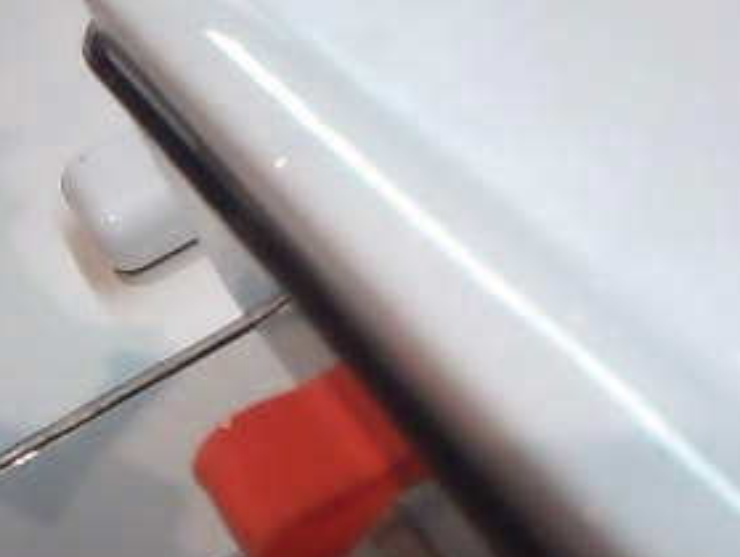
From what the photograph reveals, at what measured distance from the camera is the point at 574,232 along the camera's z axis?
0.09m

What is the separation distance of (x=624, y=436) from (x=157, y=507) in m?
0.24

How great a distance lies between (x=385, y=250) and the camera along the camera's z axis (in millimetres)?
90

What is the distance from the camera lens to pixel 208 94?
0.11m

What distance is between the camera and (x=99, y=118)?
1.478 feet

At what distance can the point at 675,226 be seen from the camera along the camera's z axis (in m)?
0.08

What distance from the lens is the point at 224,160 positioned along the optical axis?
4.31 inches

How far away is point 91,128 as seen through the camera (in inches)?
17.61

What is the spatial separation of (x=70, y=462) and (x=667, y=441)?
0.27m

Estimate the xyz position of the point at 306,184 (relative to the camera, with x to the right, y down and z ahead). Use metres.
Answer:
(-0.005, -0.008, 0.098)

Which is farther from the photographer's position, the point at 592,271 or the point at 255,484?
the point at 255,484

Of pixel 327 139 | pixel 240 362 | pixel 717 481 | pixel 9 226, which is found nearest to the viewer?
pixel 717 481

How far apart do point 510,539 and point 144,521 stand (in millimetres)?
230

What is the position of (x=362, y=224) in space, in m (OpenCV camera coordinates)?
(-0.001, -0.004, 0.093)

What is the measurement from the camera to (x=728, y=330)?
0.07 meters

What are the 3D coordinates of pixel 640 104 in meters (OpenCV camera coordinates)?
(0.022, -0.014, 0.096)

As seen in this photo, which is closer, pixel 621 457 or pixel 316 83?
pixel 621 457

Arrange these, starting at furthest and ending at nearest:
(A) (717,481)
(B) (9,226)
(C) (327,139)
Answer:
1. (B) (9,226)
2. (C) (327,139)
3. (A) (717,481)

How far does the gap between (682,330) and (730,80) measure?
2.8 centimetres

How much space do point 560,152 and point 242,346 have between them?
9.70 inches

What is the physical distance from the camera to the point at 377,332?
0.09 m

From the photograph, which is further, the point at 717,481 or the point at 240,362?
the point at 240,362
